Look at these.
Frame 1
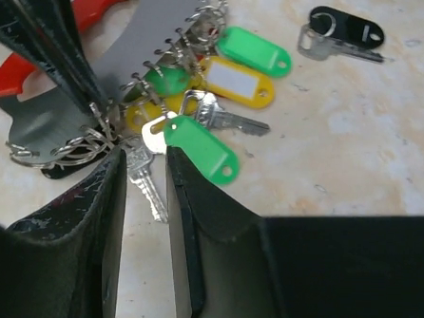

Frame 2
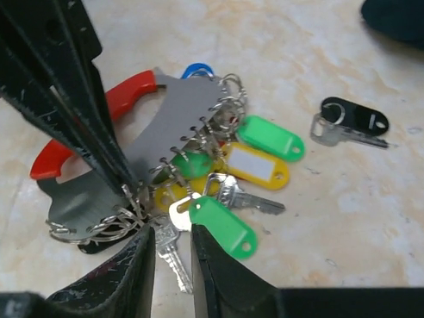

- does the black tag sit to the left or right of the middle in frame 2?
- Right.
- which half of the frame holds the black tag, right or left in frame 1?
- Right.
